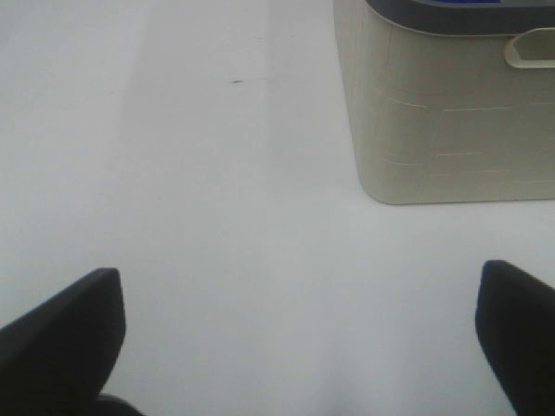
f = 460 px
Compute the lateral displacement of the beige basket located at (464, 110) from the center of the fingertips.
5 inches to the right
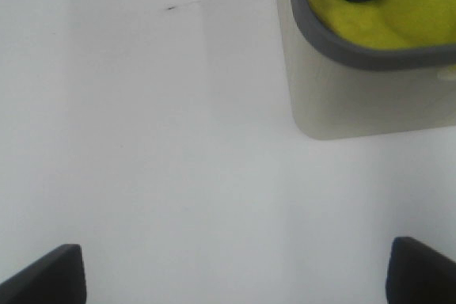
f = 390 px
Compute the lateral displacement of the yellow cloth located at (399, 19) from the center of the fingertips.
6 inches to the right
